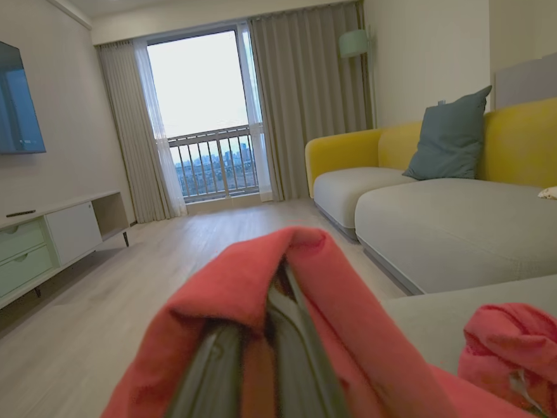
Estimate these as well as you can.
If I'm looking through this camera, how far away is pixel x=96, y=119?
approximately 119.6 in
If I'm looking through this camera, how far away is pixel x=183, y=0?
approximately 125.1 in
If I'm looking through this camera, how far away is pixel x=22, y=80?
approximately 76.1 in
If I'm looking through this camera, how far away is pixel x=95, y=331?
approximately 51.7 in
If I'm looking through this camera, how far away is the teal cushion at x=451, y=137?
approximately 63.5 in
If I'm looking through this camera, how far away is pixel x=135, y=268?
approximately 81.0 in
